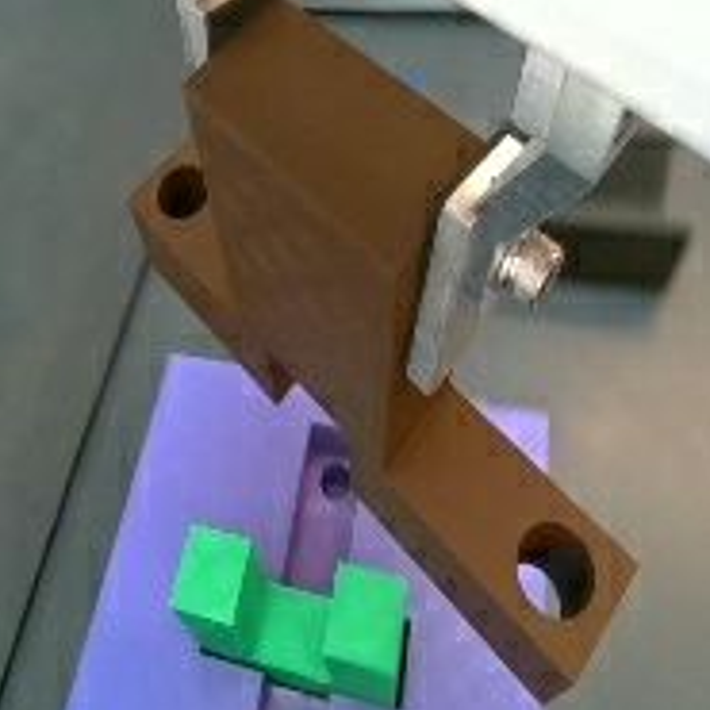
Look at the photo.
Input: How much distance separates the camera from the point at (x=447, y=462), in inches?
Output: 7.3
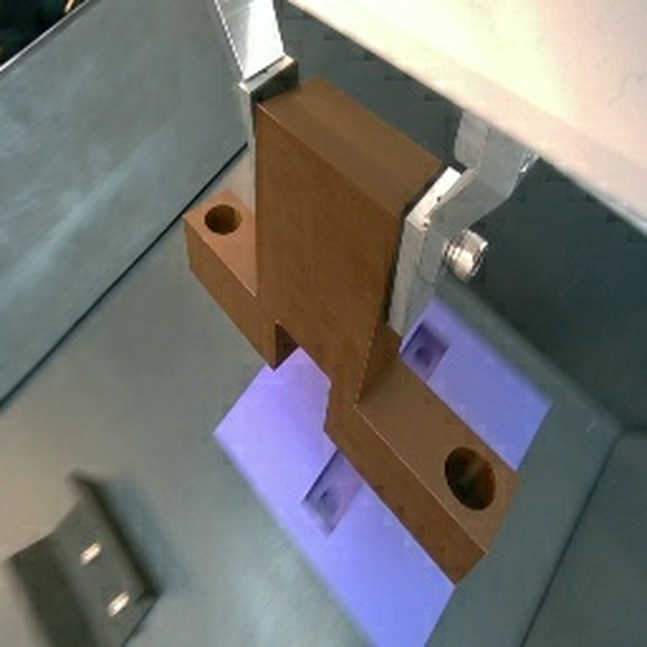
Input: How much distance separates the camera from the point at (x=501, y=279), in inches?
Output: 17.4
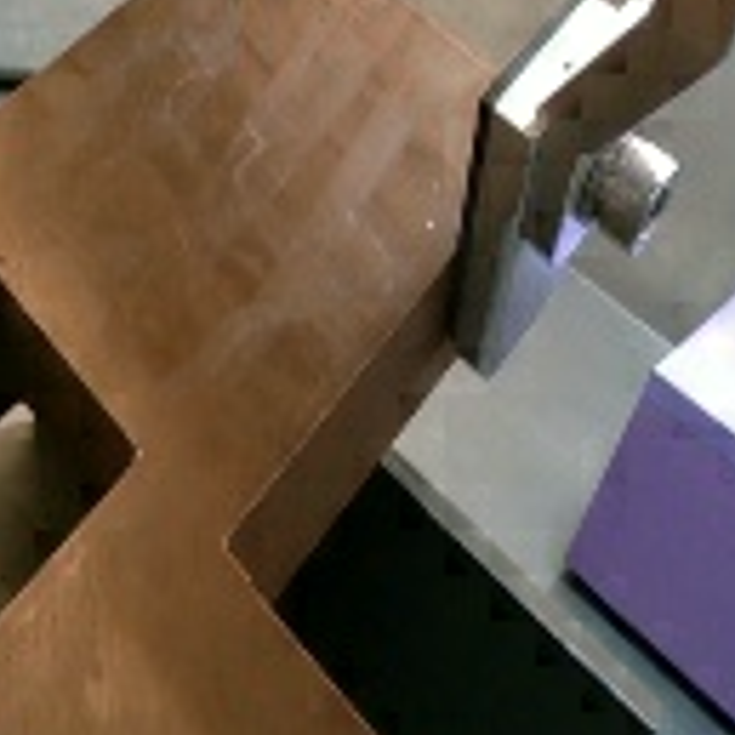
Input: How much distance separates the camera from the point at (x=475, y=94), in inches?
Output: 5.5
